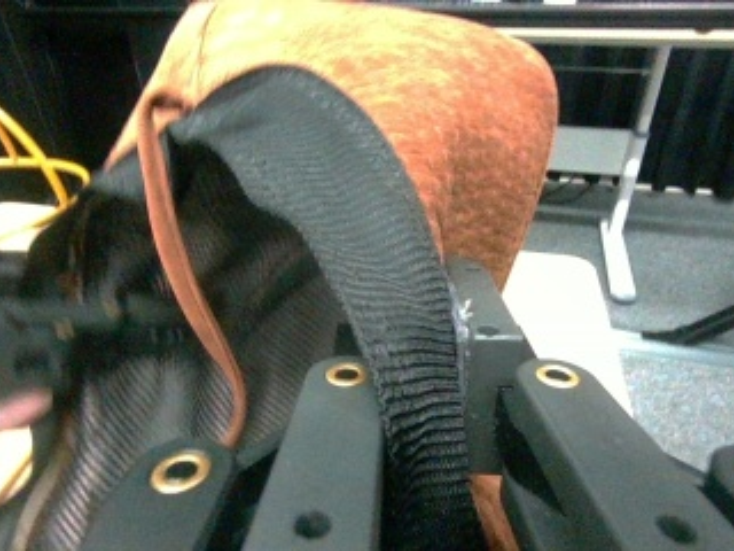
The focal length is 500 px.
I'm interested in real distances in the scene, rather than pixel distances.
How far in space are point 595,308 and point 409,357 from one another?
17.85 inches

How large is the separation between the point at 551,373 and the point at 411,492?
0.090 feet

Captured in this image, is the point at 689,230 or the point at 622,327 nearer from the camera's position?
the point at 622,327

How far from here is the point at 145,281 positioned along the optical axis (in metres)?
0.19

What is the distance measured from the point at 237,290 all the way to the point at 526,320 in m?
0.35

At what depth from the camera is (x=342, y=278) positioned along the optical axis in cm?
7.9

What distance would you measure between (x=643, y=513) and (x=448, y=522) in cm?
2.8

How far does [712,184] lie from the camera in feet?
6.62

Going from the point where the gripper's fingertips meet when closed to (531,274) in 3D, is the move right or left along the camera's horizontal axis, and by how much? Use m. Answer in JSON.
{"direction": "right", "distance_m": 0.164}

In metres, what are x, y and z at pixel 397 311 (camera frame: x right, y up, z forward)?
(0.005, -0.005, 0.077)

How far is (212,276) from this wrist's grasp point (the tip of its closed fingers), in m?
0.09

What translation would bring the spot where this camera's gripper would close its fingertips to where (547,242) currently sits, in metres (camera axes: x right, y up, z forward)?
(0.631, 0.125, 1.652)

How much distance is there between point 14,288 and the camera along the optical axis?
7.35 inches

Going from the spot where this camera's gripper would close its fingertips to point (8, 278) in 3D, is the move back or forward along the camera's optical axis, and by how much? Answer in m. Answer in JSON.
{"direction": "forward", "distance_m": 0.072}

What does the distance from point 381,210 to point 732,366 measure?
4.842ft

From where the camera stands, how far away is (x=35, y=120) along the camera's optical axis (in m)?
1.36

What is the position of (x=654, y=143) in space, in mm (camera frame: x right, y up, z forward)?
(1165, 534, 1988)

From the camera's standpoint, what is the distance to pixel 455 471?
0.232 ft

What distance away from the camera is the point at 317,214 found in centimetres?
8.6

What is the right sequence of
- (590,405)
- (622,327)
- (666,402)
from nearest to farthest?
1. (590,405)
2. (666,402)
3. (622,327)

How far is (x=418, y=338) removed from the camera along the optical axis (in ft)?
0.25

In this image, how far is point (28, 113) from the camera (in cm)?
135.6

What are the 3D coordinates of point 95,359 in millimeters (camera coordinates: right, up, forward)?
(-89, -28, 164)

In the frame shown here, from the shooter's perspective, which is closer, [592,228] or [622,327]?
[622,327]

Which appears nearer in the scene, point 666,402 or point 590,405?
point 590,405

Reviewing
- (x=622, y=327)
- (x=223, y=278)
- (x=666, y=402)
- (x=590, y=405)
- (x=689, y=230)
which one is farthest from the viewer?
(x=689, y=230)
